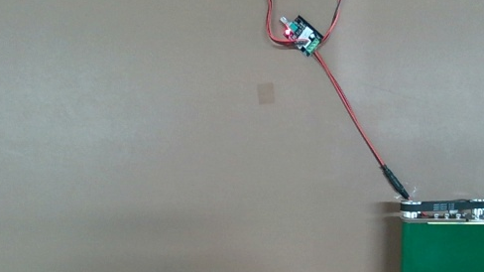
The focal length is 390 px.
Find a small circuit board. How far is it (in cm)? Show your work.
Position in the image: (300, 30)
Edge pixels: (282, 17), (317, 48)
Span in the image = √((317 - 282)² + (48 - 17)²) = 47 px
Physical span ≈ 6.7 cm
Depth = focal length · physical span / span in the image = 390 · 6.7 / 47 = 55.6 cm
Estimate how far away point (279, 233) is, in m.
0.580
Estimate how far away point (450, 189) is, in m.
0.564
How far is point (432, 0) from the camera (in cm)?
53.9
